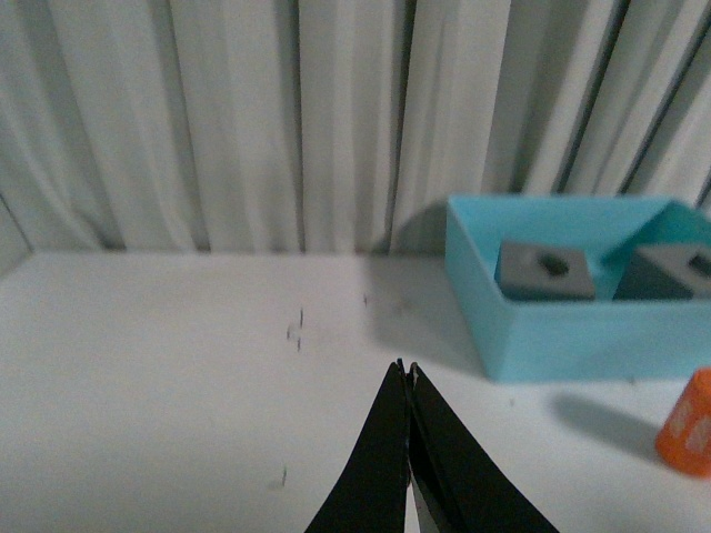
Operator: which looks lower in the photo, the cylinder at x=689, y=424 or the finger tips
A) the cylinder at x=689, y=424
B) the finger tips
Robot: A)
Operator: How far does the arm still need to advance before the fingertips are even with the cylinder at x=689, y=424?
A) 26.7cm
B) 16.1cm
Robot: B)
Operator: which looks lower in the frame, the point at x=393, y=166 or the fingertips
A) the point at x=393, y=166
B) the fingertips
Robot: B)
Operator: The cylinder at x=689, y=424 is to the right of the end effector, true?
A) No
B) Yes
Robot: B)
